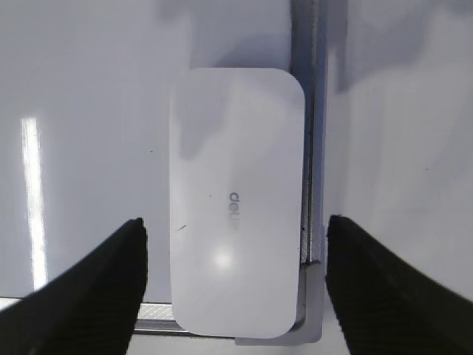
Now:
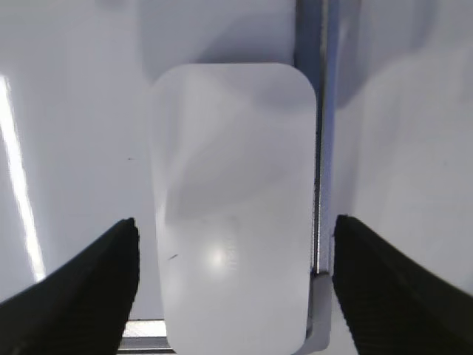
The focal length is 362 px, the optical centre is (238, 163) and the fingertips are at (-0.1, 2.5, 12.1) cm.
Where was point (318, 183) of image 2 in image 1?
[310, 179]
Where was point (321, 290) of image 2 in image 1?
[314, 278]
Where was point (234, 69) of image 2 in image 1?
[239, 72]
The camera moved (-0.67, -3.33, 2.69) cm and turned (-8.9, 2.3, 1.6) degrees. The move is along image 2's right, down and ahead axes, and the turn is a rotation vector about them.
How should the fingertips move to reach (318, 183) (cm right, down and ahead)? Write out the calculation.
In image 1: (310, 179)
Lens distortion: small
Corrected for the turn = (310, 179) rotated by (8.9, -2.3, -1.6) degrees = (295, 121)
Shift in y = 121 − 183 = -62 px
Pixels from centre = 121 − 163 = -42 px
Depth = (focal length × move down − pixels from centre × move ahead) ÷ shift = (362 × (-3.33) − (-42) × 2.69) ÷ (-62) = (-1205.46 − (-112.98)) ÷ (-62) = -1092.48 ÷ (-62) = 17.6 cm
Right of the camera = (x − centre x) × depth ÷ focal length = (318 − 238) × 17.6 ÷ 362 = 3.9 cm
Down from the camera = (y − centre y) × depth ÷ focal length = (183 − 163) × 17.6 ÷ 362 = 1.0 cm
From the fingertips = (right, down, depth) − fingertips = (3.9, 1.0, 17.6) − (-0.1, 2.5, 12.1) = (4.0, -1.5, 5.5) cm
If I closed now, would that point be between the fingertips? no
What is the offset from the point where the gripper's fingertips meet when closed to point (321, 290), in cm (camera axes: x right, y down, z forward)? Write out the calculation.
In image 1: (314, 278)
Lens distortion: small
Corrected for the turn = (314, 278) rotated by (8.9, -2.3, -1.6) degrees = (299, 216)
Shift in y = 216 − 290 = -74 px
Pixels from centre = 216 − 163 = 53 px
Depth = (focal length × move down − pixels from centre × move ahead) ÷ shift = (362 × (-3.33) − 53 × 2.69) ÷ (-74) = (-1205.46 − 142.57) ÷ (-74) = -1348.03 ÷ (-74) = 18.2 cm
Right of the camera = (x − centre x) × depth ÷ focal length = (321 − 238) × 18.2 ÷ 362 = 4.2 cm
Down from the camera = (y − centre y) × depth ÷ focal length = (290 − 163) × 18.2 ÷ 362 = 6.4 cm
From the fingertips = (right, down, depth) − fingertips = (4.2, 6.4, 18.2) − (-0.1, 2.5, 12.1) = (4.3, 3.9, 6.1) cm
If I closed now, would that point be between the fingertips? no
